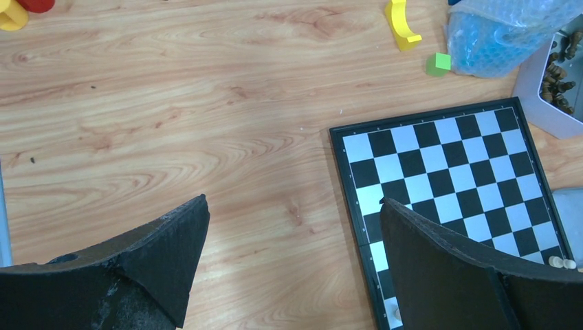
The board near (448, 159) — left of the gripper or not?
[A] No
[B] Yes
[A]

Ignoring left-right and up-down, how far ahead of the fingers along the gripper's pointing direction is the yellow toy block near (408, 38)?
[A] 14 inches
[B] 24 inches
[A]

Is it a move to the right to line the TCP up with the yellow toy block near (408, 38)?
[A] Yes
[B] No
[A]

Is the gripper going to be short of the board near (448, 159) even after moving 10 inches in the direction it points?
[A] Yes
[B] No
[B]

